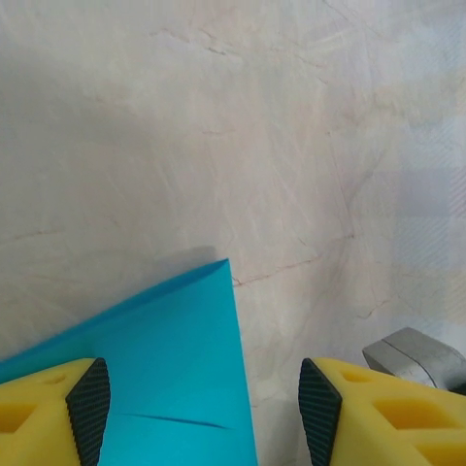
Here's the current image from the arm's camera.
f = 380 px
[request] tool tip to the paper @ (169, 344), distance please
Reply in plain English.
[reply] The gap is 2.5 cm.
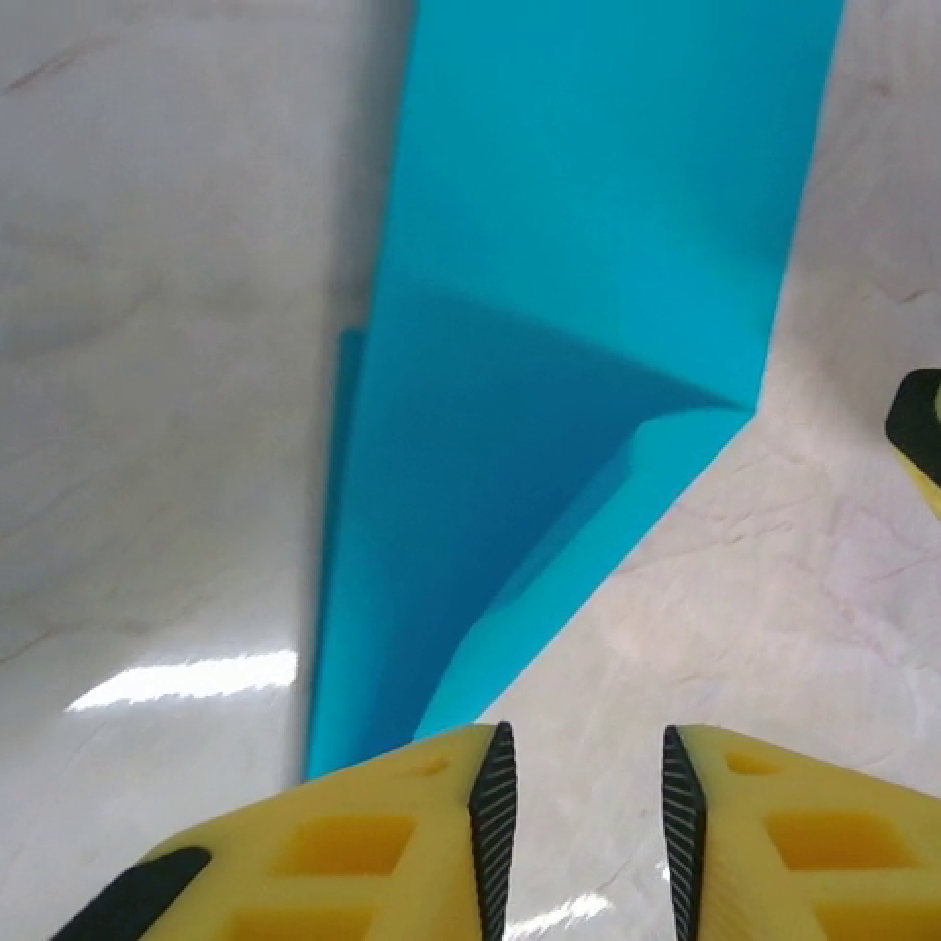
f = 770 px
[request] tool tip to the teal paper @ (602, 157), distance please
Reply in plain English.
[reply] The gap is 10.4 cm.
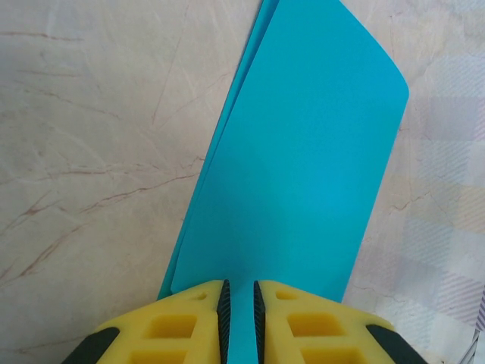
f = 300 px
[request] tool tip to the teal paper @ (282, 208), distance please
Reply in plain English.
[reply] The gap is 3.3 cm.
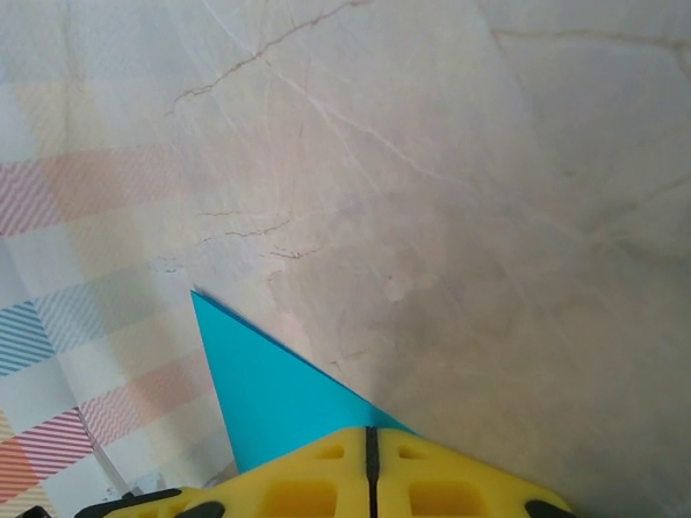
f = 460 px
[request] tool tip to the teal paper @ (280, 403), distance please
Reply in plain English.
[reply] The gap is 3.8 cm.
